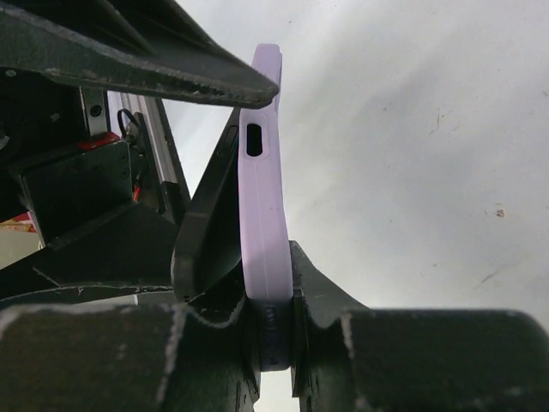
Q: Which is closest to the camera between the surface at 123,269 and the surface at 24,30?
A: The surface at 24,30 is closer.
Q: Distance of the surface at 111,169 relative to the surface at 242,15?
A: 11.4 inches or so.
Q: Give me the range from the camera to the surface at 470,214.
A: The surface at 470,214 sits about 7.5 inches away.
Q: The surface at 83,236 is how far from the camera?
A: Maybe 6.5 inches.
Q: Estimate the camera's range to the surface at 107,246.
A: Approximately 6.4 inches.
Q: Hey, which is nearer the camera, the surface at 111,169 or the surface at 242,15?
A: Pretty sure it's the surface at 111,169.
